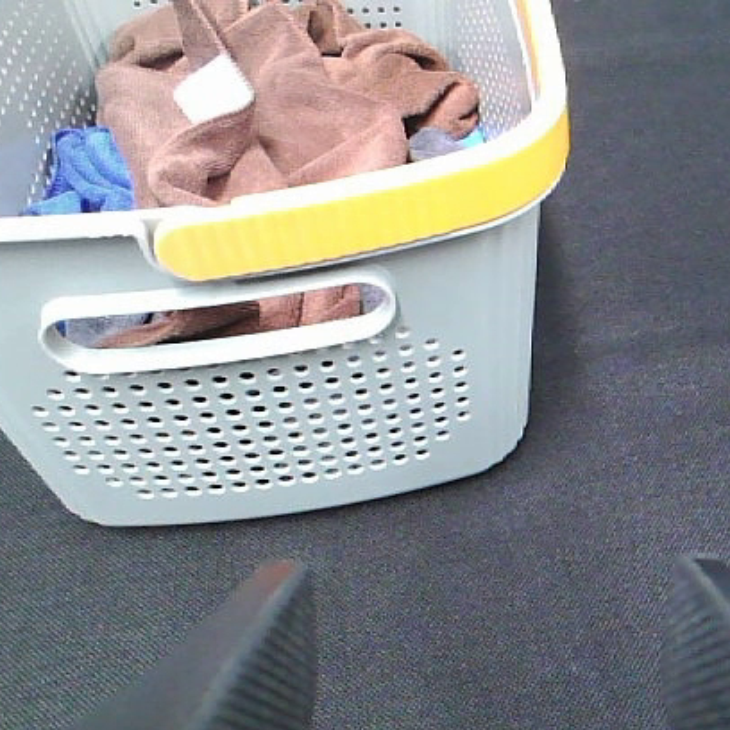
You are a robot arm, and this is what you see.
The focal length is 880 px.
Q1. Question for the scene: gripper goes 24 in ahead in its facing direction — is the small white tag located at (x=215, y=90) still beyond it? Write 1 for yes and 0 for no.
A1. 0

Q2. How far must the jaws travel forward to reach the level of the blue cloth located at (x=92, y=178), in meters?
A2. 0.386 m

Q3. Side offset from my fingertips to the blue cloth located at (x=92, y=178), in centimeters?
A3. left by 20.4 cm

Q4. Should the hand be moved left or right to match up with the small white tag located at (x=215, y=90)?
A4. left

